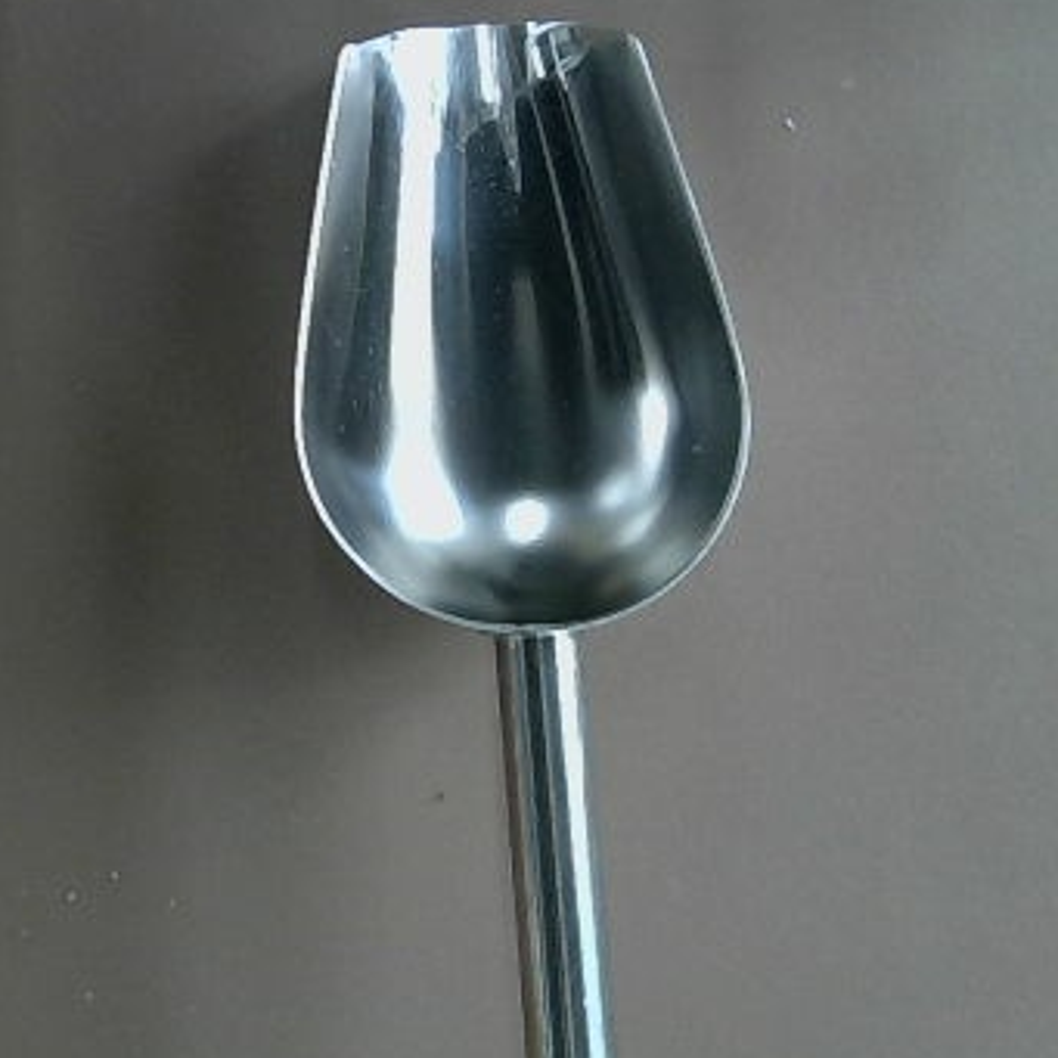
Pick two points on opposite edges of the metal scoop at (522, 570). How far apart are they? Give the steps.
True span ≈ 21.7 cm
Edge pixels: (522, 23), (522, 1006)
Apparent span = 1006 - 23 = 983 px
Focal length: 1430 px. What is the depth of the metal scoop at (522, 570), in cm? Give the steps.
Depth = focal length * true span / apparent span = 1430 * 21.7 / 983 = 31.6 cm
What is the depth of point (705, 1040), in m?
0.342
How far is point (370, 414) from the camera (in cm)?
31.5
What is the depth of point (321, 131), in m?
0.348
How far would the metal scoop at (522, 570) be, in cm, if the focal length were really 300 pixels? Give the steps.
Depth = focal length * true span / apparent span = 300 * 21.7 / 983 = 6.6 cm
